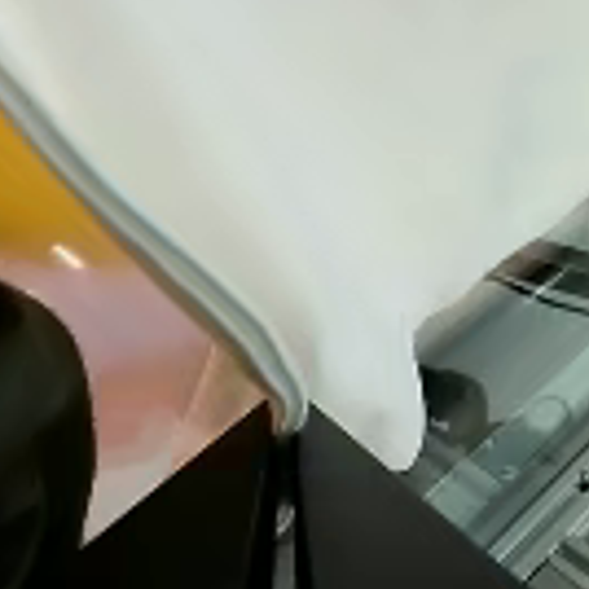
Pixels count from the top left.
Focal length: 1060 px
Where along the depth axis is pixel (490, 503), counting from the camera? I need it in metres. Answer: about 0.421 metres
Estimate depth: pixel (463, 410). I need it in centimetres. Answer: about 36.9 centimetres
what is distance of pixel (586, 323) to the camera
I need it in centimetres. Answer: about 40.3 centimetres
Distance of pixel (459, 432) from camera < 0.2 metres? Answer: no
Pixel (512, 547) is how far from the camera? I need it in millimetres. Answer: about 436 millimetres
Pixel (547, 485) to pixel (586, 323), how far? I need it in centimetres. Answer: about 8.8 centimetres
